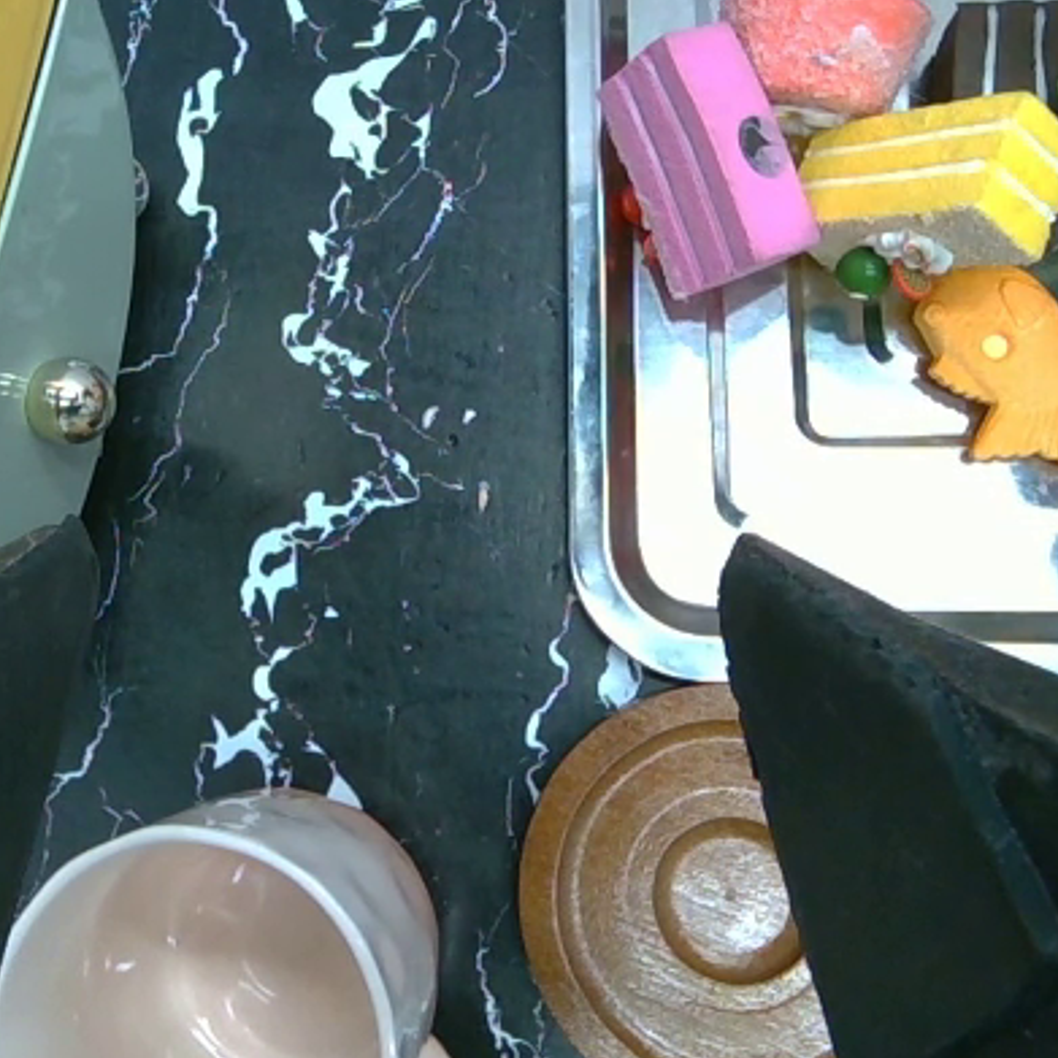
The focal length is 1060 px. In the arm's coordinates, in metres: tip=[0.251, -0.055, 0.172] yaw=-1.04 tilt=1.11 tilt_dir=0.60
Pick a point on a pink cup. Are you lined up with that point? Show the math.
Pink cup: pixel (255, 929)
Going straight down, the gripper lands at: (489, 619)
Offset right in the image ≈ -0.065 m
Offset up in the image ≈ -0.083 m
Image right, in the arm's axes = (cos(yaw), sin(yaw)) = (cos(-1.04), sin(-1.04)) = (0.506, -0.862)
Image up, in the arm's axes = (-sin(yaw), cos(yaw)) = (0.862, 0.506)
Move = offset right * image right + offset up * image up = -0.065 * (0.506, -0.862) + (-0.083) * (0.862, 0.506) = (-0.104, 0.014) m
Goal = tip + move = (0.251, -0.055) + (-0.104, 0.014) = (0.147, -0.041) m
Length of the move = sqrt((-0.104)^2 + 0.014^2) = 0.105 m
Lined up (within 0.02 m)? 0.105 >= 0.02, so no
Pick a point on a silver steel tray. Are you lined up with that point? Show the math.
Silver steel tray: pixel (731, 415)
Going straight down, the gripper lands at: (489, 619)
Offset right in the image ≈ 0.071 m
Offset up in the image ≈ 0.057 m
Image right, in the arm's axes = (cos(yaw), sin(yaw)) = (cos(-1.04), sin(-1.04)) = (0.506, -0.862)
Image up, in the arm's axes = (-sin(yaw), cos(yaw)) = (0.862, 0.506)
Move = offset right * image right + offset up * image up = 0.071 * (0.506, -0.862) + 0.057 * (0.862, 0.506) = (0.085, -0.032) m
Goal = tip + move = (0.251, -0.055) + (0.085, -0.032) = (0.336, -0.087) m
Length of the move = sqrt(0.085^2 + (-0.032)^2) = 0.091 m
Lined up (within 0.02 m)? 0.091 >= 0.02, so no
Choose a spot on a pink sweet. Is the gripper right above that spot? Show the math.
Pink sweet: pixel (688, 112)
Going straight down, the gripper lands at: (489, 619)
Offset right in the image ≈ 0.058 m
Offset up in the image ≈ 0.126 m
Image right, in the arm's axes = (cos(yaw), sin(yaw)) = (cos(-1.04), sin(-1.04)) = (0.506, -0.862)
Image up, in the arm's axes = (-sin(yaw), cos(yaw)) = (0.862, 0.506)
Move = offset right * image right + offset up * image up = 0.058 * (0.506, -0.862) + 0.126 * (0.862, 0.506) = (0.138, 0.014) m
Goal = tip + move = (0.251, -0.055) + (0.138, 0.014) = (0.389, -0.041) m
Length of the move = sqrt(0.138^2 + 0.014^2) = 0.139 m
Lined up (within 0.02 m)? 0.139 >= 0.02, so no
